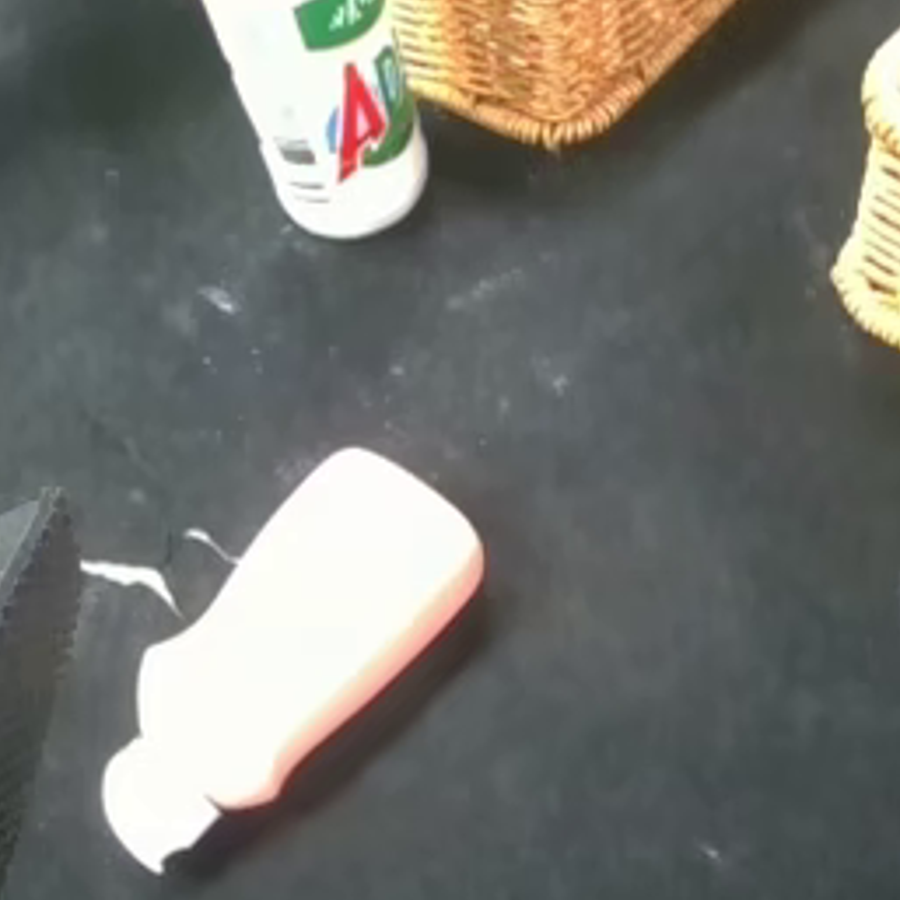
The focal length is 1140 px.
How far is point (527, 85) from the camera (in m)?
0.363
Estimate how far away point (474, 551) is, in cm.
29.4
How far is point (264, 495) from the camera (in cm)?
33.8
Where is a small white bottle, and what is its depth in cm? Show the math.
Position in the image: (316, 106)
Edges: (247, 104), (402, 60)
Size in pixels = sqrt((402 - 247)**2 + (104 - 60)**2) = 161 px
Physical size ~ 4.7 cm
Distance = focal length * physical size / size in pixels = 1140 * 4.7 / 161 = 33.3 cm
